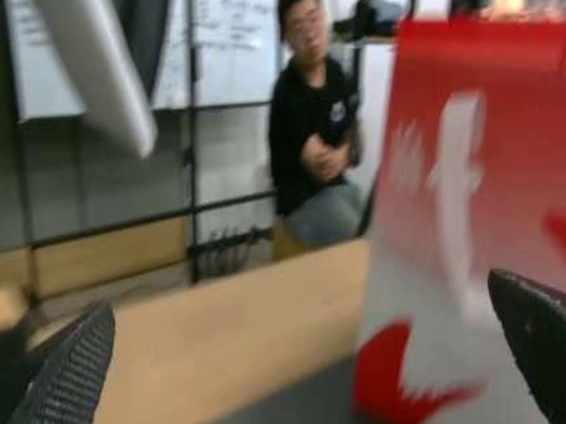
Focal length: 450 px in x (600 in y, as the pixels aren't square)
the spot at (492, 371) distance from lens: 38 cm
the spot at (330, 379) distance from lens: 50 cm
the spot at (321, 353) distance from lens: 54 cm
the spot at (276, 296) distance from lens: 64 cm
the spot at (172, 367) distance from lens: 49 cm
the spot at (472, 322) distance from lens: 39 cm
